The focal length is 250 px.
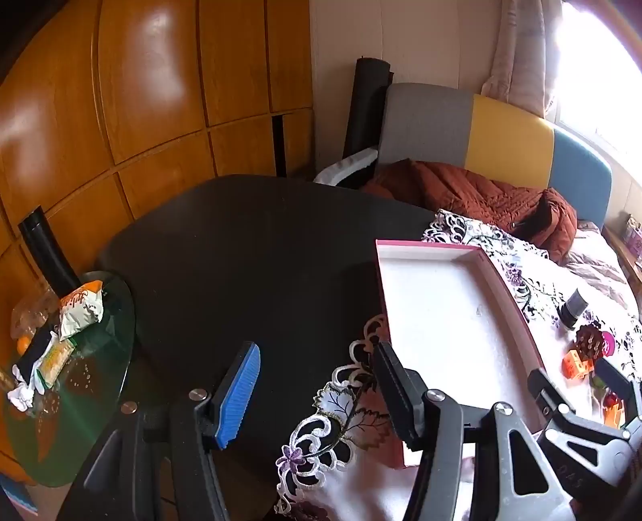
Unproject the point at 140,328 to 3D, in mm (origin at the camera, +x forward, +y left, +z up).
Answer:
(276, 259, -92)

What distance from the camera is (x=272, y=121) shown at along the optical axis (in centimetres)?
104.9

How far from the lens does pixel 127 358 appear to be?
24.0 cm

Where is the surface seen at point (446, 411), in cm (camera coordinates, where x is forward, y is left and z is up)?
(6.1, -4.1, -4.7)

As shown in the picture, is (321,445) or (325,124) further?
(325,124)

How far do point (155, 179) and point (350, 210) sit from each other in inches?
25.48

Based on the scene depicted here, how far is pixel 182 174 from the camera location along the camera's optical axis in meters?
0.749

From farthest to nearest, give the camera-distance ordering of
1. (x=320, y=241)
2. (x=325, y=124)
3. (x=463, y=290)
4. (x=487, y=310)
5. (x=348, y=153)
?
(x=325, y=124), (x=348, y=153), (x=320, y=241), (x=463, y=290), (x=487, y=310)

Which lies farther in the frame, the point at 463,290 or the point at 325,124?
the point at 325,124

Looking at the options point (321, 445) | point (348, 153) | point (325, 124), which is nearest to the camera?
point (321, 445)

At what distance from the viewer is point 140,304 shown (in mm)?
312

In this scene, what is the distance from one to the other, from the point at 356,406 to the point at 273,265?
0.778ft

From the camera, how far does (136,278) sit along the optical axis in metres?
0.361

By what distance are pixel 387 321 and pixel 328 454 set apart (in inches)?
5.59

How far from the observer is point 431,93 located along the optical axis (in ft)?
2.573

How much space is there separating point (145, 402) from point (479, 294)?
0.456 metres

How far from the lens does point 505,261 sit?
37.1cm

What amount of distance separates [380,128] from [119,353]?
119.0cm

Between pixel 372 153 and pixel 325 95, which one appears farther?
pixel 325 95

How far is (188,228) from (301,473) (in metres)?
0.495

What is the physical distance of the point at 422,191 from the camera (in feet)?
2.344

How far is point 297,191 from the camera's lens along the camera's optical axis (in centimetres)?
59.5

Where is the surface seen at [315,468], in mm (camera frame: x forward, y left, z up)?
(152, 3, -172)
